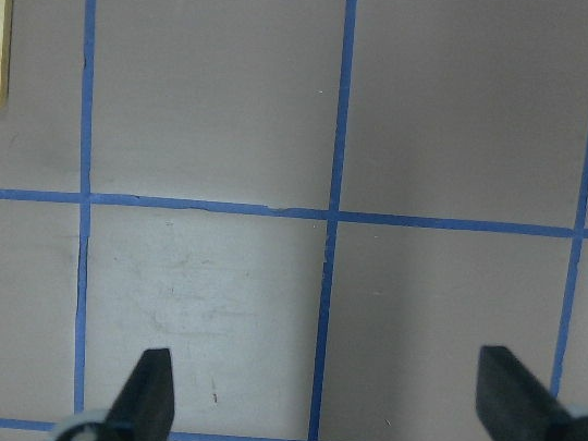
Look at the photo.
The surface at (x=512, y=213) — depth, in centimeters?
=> 49.5
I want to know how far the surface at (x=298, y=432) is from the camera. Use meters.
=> 0.518
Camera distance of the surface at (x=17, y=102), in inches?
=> 18.7
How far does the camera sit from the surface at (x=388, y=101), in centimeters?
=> 48.0
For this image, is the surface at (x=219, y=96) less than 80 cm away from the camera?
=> Yes.
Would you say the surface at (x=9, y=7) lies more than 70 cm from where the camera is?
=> No.
